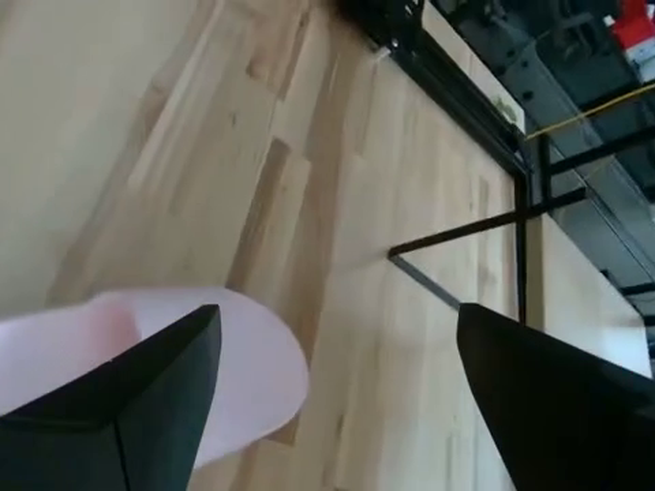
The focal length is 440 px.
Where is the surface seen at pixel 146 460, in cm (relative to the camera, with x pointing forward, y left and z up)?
(6.5, 2.8, -3.3)

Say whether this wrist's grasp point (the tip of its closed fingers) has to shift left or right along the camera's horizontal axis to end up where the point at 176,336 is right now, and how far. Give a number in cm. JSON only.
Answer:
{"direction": "left", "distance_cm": 3.4}

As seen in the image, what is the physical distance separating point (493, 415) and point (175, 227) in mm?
247

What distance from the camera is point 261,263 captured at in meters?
0.332

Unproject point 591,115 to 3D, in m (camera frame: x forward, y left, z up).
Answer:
(3.495, -2.036, 1.008)

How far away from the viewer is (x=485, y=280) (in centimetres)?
55.2

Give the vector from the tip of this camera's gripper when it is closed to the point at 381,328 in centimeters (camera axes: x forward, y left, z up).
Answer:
(29.4, -4.4, -5.6)

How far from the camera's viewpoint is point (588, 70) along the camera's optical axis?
132.09 inches

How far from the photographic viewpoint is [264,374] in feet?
0.850

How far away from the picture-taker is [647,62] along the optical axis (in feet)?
7.156

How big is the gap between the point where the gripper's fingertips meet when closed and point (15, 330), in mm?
174

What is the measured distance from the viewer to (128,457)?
60 mm

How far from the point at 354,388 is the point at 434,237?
0.149 meters

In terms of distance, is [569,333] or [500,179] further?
[500,179]

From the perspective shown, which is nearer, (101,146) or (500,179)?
(101,146)

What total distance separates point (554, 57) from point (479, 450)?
3.642 meters

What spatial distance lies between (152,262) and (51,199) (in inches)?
2.66

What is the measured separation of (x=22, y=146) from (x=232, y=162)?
0.462ft

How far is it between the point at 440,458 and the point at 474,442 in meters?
0.060

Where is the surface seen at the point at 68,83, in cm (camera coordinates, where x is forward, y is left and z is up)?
(26.8, 16.3, 10.2)

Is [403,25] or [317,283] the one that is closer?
[317,283]

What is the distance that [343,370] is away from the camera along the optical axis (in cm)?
35.9

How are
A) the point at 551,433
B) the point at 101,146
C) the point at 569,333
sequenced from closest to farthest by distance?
the point at 551,433, the point at 101,146, the point at 569,333

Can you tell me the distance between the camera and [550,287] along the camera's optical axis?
1.012ft

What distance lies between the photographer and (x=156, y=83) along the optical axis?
311mm

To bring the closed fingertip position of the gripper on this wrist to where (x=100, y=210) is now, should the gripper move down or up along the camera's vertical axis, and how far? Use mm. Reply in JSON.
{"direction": "up", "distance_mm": 40}

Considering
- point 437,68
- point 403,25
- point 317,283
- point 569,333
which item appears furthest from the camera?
point 437,68
